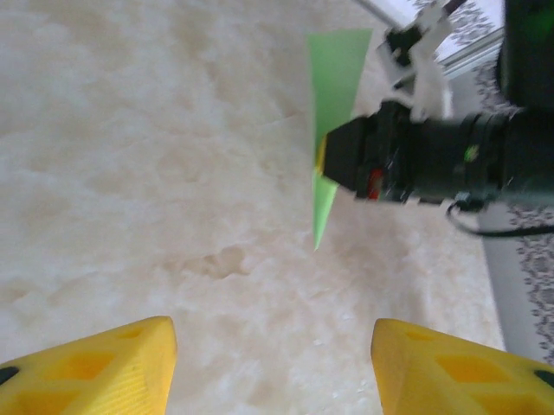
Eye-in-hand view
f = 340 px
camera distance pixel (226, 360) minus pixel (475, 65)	-49.6 cm
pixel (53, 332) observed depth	20.6 cm
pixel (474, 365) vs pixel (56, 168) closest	Pixel (474, 365)
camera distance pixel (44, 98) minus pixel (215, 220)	-6.4 cm
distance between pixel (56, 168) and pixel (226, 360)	19.0 cm
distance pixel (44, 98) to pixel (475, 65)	86.1 cm
